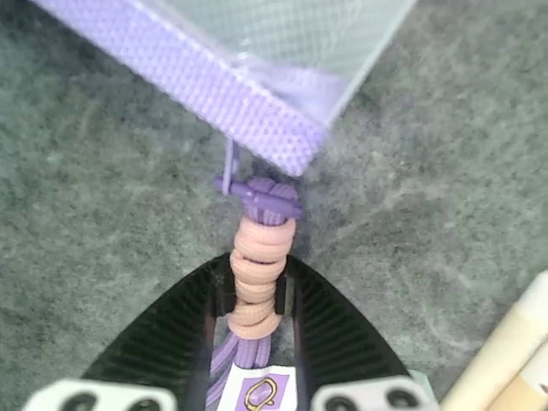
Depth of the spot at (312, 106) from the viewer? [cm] 6.5
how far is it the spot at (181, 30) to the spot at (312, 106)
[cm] 2.4
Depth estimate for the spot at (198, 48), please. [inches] 2.4
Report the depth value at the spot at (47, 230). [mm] 114
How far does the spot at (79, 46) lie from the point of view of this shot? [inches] 3.7
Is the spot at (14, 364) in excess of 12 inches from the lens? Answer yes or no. No
